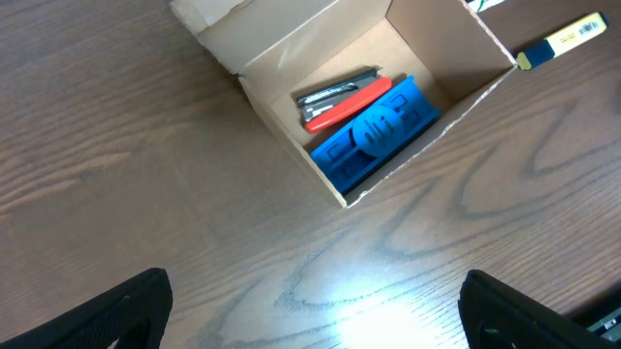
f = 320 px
1. image from the wrist: is it up or down to get on the box at pixel (292,44)
up
2. How far is it, along the gripper's heading, from the fingertips to the box at pixel (292,44)? (Unit: inches)
8.6
3. I need the approach-axis distance from the fingertips to the blue block at pixel (382,130). (Unit: inches)
9.4
4. Which direction, left or right, aligns the end effector with the box at pixel (292,44)?
left
